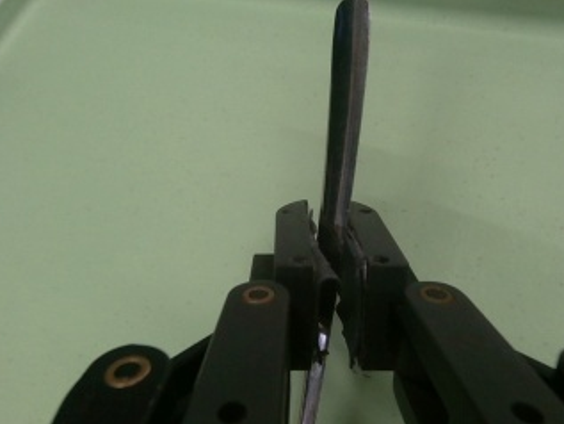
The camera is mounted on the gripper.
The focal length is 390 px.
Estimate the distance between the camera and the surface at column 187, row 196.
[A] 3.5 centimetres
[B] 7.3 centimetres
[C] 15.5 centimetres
C
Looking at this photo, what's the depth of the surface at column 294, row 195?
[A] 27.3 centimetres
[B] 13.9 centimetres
B
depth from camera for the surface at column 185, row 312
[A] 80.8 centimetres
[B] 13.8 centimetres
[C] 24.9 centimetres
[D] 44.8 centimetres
B
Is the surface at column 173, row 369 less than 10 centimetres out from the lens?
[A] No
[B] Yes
B
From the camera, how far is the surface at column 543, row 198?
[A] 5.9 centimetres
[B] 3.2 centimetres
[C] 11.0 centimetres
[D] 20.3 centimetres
C
